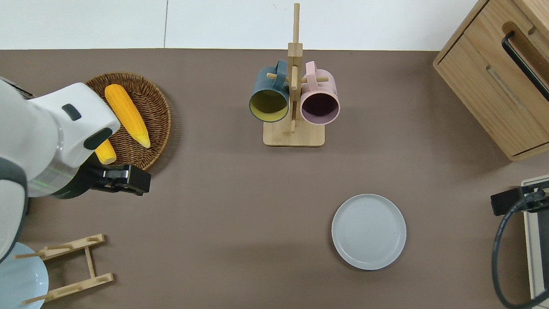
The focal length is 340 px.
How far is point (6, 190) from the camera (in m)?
0.263
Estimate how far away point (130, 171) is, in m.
0.445
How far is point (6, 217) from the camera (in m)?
0.267
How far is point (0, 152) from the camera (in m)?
0.268
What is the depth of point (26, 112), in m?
0.287
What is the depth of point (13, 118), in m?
0.272
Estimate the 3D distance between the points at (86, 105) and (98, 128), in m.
0.029
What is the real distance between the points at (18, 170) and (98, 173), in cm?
14.9
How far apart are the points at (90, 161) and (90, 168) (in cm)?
0.8
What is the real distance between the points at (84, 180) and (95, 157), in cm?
3.3
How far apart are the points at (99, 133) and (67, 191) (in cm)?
8.8
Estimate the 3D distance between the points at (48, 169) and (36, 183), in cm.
2.1
